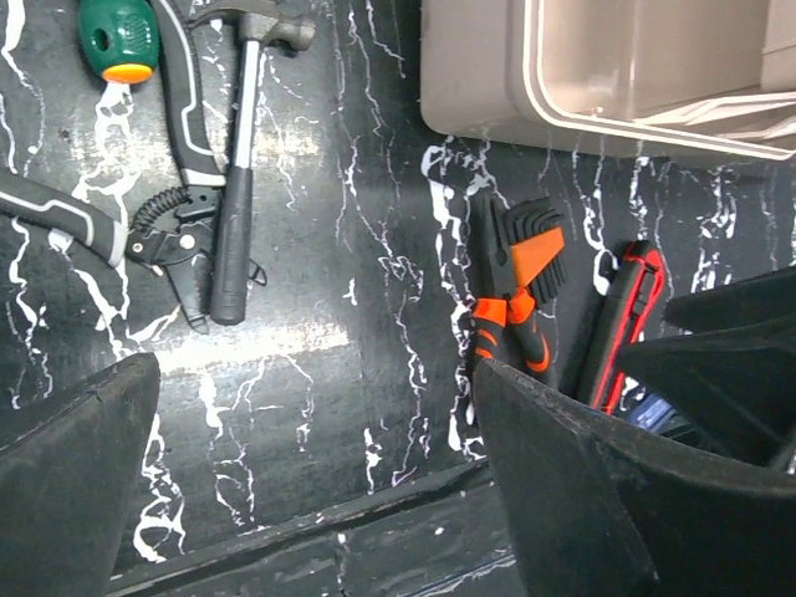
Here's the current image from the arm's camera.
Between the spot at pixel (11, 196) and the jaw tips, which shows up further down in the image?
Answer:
The jaw tips are further down in the image.
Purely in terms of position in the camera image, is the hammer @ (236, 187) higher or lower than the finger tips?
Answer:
In the camera image, the hammer @ (236, 187) appears higher than the finger tips.
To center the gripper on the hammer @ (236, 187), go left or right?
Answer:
Looks like left.
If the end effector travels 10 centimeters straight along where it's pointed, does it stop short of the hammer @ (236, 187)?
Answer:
Yep.
